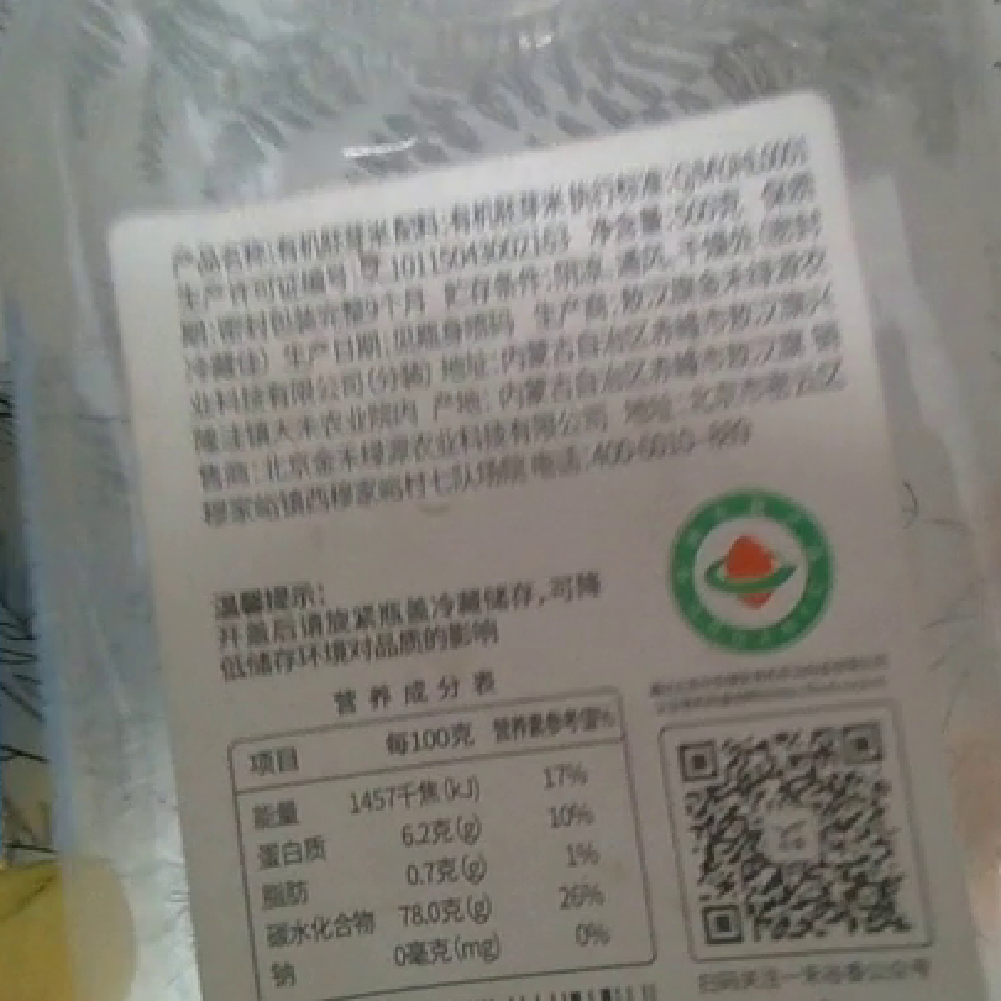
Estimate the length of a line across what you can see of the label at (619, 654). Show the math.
Real size ≈ 5.9 cm
Endpoints: (173, 729), (909, 606)
Apparent size = √((909 - 173)² + (729 - 606)²) = 746 px
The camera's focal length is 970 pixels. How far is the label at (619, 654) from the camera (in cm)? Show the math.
Distance from the camera = focal length × real size / apparent size = 970 × 5.9 / 746 = 7.7 cm
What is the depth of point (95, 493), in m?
0.134
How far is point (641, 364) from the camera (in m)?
0.076
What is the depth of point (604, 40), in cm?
13.1
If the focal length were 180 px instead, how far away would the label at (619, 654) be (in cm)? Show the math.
Distance from the camera = focal length × real size / apparent size = 180 × 5.9 / 746 = 1.4 cm
